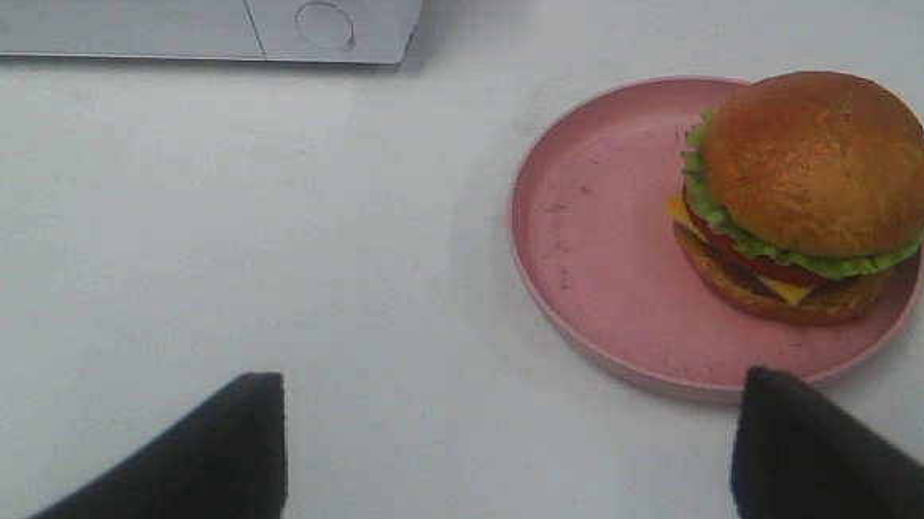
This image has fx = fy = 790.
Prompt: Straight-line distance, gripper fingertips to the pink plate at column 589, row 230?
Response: Approximately 0.326 meters

